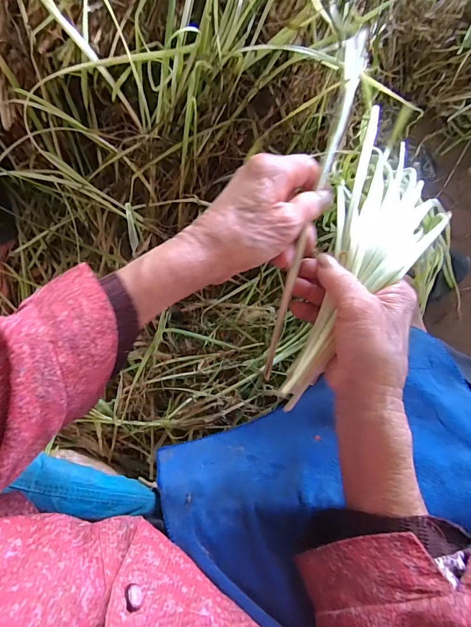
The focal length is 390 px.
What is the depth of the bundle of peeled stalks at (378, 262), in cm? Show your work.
Endpoints: (403, 143), (288, 410)
True size ~ 22.0 cm
Size in the image = sqrt((403 - 288)**2 + (410 - 143)**2) = 291 px
Distance from the camera = focal length * true size / size in the image = 390 * 22.0 / 291 = 29.5 cm
